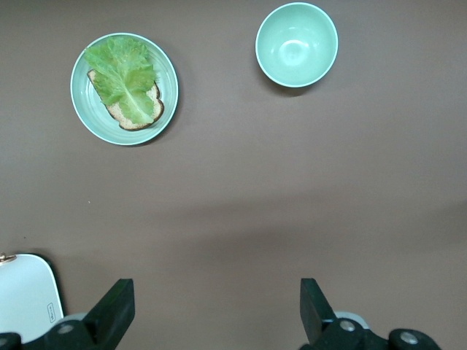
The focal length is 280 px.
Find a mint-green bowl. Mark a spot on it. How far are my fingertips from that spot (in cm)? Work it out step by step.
Where the fingertips would meet: at (218, 285), depth ≈ 16.4 cm
Mint-green bowl: at (297, 40), depth ≈ 49.9 cm
Forward = object depth − fingertip depth = 49.9 − 16.4 = 33.5 cm
Right of the fingertips ≈ 11.9 cm
Down from the fingertips ≈ -30.7 cm
Total distance = √(forward² + right² + down²) = √(33.5² + 11.9² + (-30.7)²) = 47.0 cm
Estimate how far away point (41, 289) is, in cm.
54.3
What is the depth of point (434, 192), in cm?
53.4
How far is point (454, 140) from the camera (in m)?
0.52
